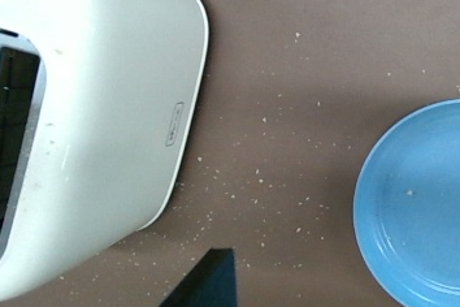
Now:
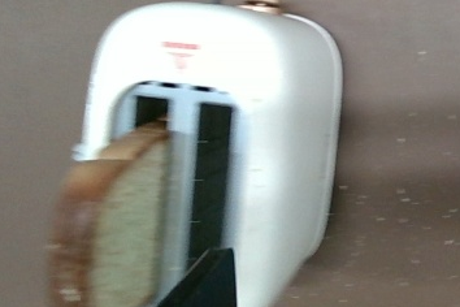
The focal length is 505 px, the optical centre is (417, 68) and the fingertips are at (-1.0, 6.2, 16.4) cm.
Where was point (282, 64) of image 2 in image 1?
[97, 19]
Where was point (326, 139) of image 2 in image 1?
[178, 107]
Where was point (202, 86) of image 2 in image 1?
[6, 30]
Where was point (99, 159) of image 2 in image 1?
out of view
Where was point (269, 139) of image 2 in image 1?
[68, 95]
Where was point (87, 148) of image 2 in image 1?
out of view
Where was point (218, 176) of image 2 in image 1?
[19, 128]
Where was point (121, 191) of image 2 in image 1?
out of view
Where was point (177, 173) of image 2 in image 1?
out of view
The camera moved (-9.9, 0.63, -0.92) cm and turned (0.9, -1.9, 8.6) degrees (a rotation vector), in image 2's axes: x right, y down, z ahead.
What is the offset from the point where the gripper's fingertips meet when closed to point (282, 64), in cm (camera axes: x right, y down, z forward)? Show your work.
Match in image 1: (97, 19)
Lens distortion: small
With the camera's turn undone = (97, 19) rotated by (-0.9, 1.9, -8.6) degrees = (117, 74)
Shift in x = 117 - 282 = -165 px
Pixels from centre = 117 - 417 = -300 px
Depth = (focal length · move right - pixels from centre · move ahead) / shift = (505 · (-9.9) - (-300) · (-0.92)) / (-165) = (-4999.5 - 276) / (-165) = -5275.5 / (-165) = 32.0 cm
Right of the camera = (x - centre x) · depth / focal length = (282 - 417) · 32.0 / 505 = -8.6 cm
Down from the camera = (y - centre y) · depth / focal length = (64 - 68) · 32.0 / 505 = -0.3 cm
From the fingertips = (right, down, depth) - fingertips = (-8.6, -0.3, 32.0) - (-1.0, 6.2, 16.4) = (-7.6, -6.5, 15.6) cm
Would the fingertips close on that exact spot? no
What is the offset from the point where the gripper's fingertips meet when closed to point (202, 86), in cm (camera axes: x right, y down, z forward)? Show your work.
Match in image 1: (6, 30)
Lens distortion: small
With the camera's turn undone = (6, 30) rotated by (-0.9, 1.9, -8.6) degrees = (33, 98)
Shift in x = 33 - 202 = -169 px
Pixels from centre = 33 - 417 = -384 px
Depth = (focal length · move right - pixels from centre · move ahead) / shift = (505 · (-9.9) - (-384) · (-0.92)) / (-169) = (-4999.5 - 353.28) / (-169) = -5352.78 / (-169) = 31.7 cm
Right of the camera = (x - centre x) · depth / focal length = (202 - 417) · 31.7 / 505 = -13.5 cm
Down from the camera = (y - centre y) · depth / focal length = (86 - 68) · 31.7 / 505 = 1.1 cm
From the fingertips = (right, down, depth) - fingertips = (-13.5, 1.1, 31.7) - (-1.0, 6.2, 16.4) = (-12.5, -5.1, 15.3) cm
Would the fingertips close on that exact spot? no
